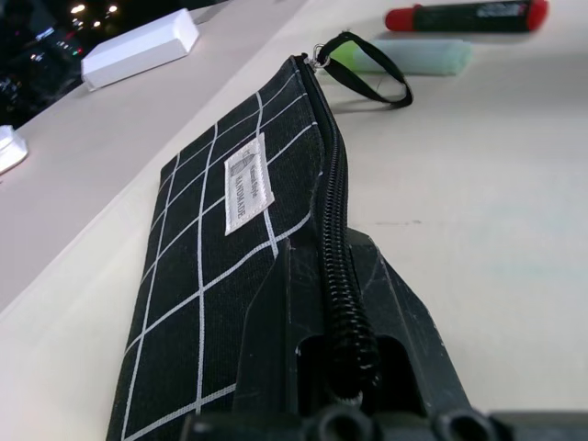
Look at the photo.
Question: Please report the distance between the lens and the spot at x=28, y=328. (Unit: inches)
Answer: 8.1 inches

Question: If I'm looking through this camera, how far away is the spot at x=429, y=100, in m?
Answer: 0.232 meters

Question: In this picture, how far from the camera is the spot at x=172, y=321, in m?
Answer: 0.144 meters

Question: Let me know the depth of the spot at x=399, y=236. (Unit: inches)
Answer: 6.4 inches

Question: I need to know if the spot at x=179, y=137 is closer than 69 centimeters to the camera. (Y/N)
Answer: Y

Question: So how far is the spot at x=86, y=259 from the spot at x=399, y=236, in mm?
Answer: 199 millimeters

